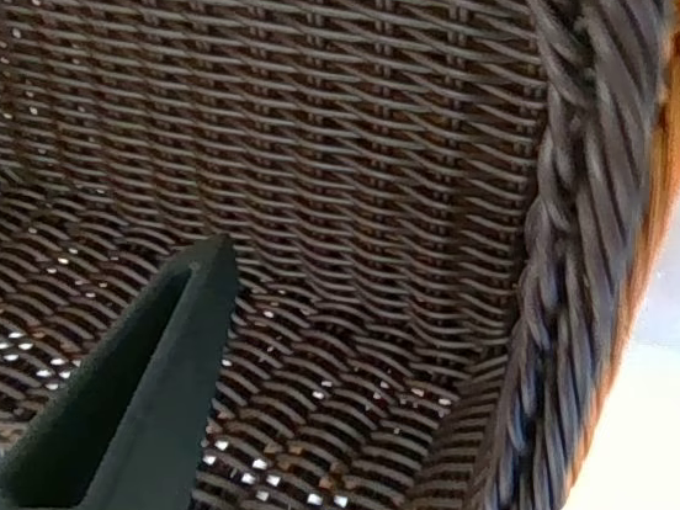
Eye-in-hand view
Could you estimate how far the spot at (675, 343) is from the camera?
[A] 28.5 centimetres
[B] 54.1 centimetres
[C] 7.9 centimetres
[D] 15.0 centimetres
[A] 28.5 centimetres

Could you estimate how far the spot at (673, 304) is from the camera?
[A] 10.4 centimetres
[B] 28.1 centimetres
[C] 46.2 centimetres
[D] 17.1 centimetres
[B] 28.1 centimetres

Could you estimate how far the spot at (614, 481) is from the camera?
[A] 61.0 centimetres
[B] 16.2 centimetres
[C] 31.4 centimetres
[C] 31.4 centimetres

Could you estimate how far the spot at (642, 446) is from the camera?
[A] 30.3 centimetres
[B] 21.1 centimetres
[A] 30.3 centimetres

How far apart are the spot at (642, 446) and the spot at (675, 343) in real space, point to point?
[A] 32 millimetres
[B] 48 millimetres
[B] 48 millimetres

